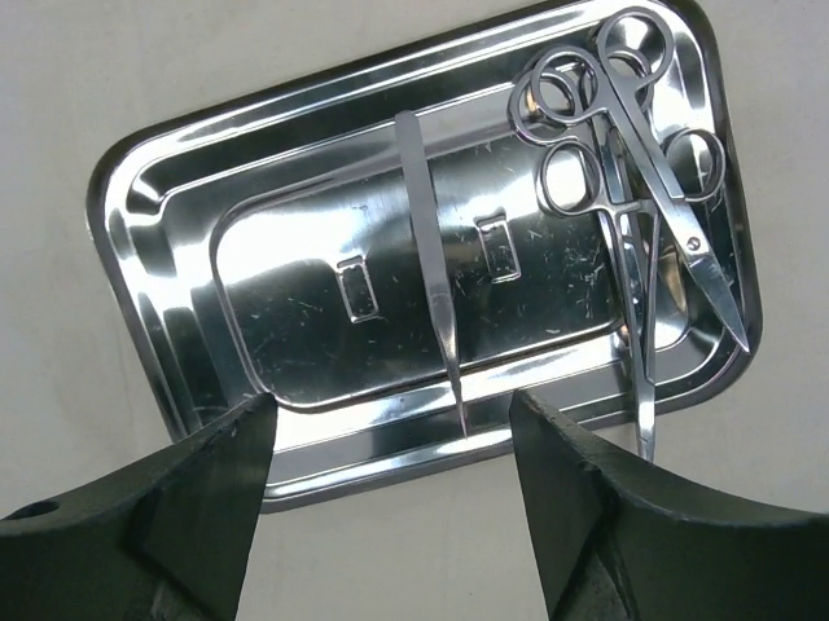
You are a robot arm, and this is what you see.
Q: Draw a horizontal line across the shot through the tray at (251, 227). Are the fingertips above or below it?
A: The fingertips appear below the tray at (251, 227) in the shot.
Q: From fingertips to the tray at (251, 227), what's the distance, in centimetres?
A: The tray at (251, 227) is 10.2 centimetres away.
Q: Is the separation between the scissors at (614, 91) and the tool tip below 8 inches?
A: yes
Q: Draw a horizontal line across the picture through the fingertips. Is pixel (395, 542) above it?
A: No.
